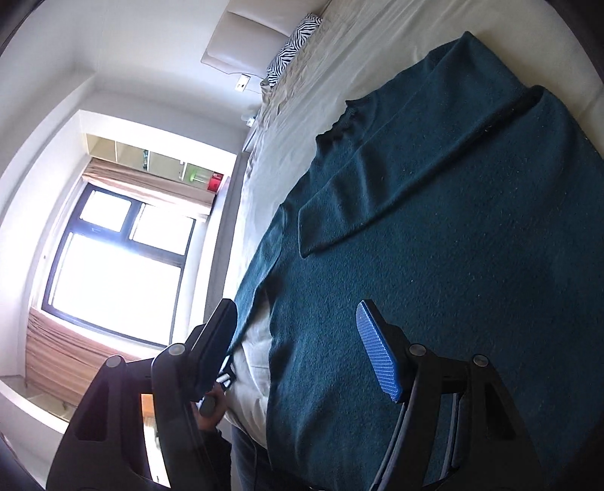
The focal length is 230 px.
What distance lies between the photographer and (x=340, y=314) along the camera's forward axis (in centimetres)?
25.2

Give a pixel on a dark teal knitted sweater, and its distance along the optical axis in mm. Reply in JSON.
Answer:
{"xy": [433, 264], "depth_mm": 167}

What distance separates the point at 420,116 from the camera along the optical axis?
0.690 feet

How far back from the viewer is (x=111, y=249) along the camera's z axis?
223.9 cm

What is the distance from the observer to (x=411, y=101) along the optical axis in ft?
0.743

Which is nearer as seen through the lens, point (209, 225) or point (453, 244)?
point (453, 244)

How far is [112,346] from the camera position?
1.804 metres

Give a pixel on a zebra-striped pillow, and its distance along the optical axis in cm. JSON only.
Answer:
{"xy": [298, 41], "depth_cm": 106.0}

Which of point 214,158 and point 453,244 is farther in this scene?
point 214,158

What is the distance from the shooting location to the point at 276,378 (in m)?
0.318

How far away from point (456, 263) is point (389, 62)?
353mm

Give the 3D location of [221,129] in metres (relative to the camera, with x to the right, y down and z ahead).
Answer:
(-0.812, -1.222, 2.221)

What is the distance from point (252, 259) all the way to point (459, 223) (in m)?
0.471

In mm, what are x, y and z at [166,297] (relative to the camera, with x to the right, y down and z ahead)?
(-1556, 652, 2450)

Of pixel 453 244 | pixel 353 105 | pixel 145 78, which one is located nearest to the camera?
pixel 453 244

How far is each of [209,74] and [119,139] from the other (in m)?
1.223

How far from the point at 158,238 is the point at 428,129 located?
9.935 ft

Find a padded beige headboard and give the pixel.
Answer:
(241,34)

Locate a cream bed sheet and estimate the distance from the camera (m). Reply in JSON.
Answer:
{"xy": [339, 68], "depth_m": 0.466}

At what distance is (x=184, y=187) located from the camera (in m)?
2.595

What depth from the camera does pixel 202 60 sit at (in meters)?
1.440
